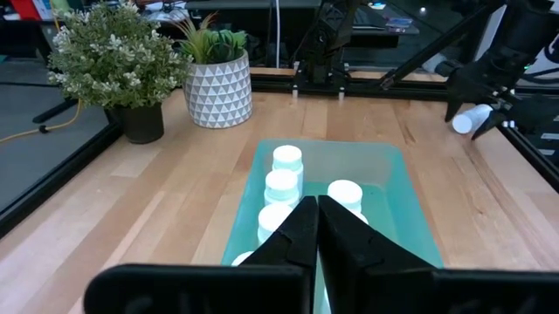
the plant at (115, 62) or the bottle at (280, 192) farther away: The plant
distance between the bottle at (280, 192) and the plant at (115, 62): 29.6 centimeters
true width of the white patterned pot: 12.3 centimeters
